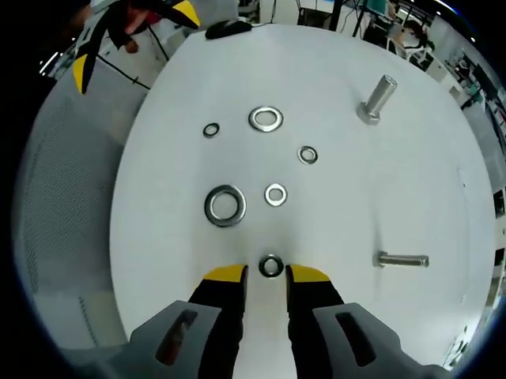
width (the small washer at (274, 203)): 2 cm
